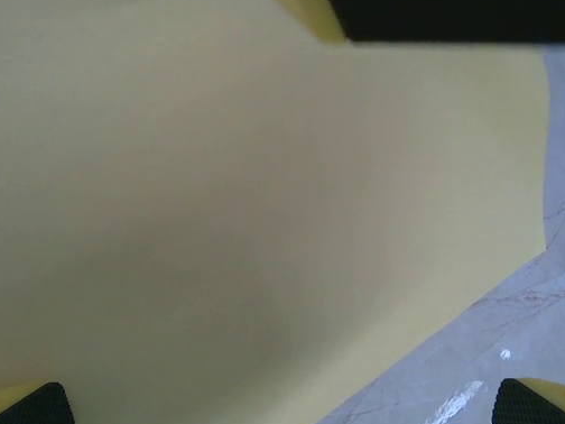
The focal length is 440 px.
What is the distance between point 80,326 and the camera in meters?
0.09

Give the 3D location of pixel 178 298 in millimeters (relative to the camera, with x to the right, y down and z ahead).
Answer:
(-25, 21, 104)

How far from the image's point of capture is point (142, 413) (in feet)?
0.32

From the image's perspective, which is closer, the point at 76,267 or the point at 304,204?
the point at 76,267

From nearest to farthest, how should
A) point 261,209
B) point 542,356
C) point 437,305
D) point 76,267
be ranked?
point 76,267 < point 261,209 < point 437,305 < point 542,356

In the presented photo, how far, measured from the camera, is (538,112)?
17.1cm

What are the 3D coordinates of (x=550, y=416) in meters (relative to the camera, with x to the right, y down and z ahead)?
(0.045, 0.035, 0.073)

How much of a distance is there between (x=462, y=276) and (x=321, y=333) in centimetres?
5.8

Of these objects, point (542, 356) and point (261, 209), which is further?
point (542, 356)

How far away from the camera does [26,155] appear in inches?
3.54

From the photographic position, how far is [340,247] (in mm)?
126

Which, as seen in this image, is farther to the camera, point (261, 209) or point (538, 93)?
point (538, 93)

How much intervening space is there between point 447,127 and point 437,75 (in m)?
0.02

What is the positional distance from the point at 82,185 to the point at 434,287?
0.358 ft

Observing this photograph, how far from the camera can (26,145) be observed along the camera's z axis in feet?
0.29

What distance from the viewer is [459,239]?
0.15 meters

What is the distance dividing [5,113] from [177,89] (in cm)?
3.7

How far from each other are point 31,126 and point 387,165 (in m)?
0.10

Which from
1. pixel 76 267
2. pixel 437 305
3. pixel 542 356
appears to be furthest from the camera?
pixel 542 356

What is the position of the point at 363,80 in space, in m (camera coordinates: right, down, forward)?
(0.024, -0.039, 0.132)

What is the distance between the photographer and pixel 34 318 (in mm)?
89

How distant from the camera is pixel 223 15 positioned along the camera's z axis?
0.11m

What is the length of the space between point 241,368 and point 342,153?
2.57 inches
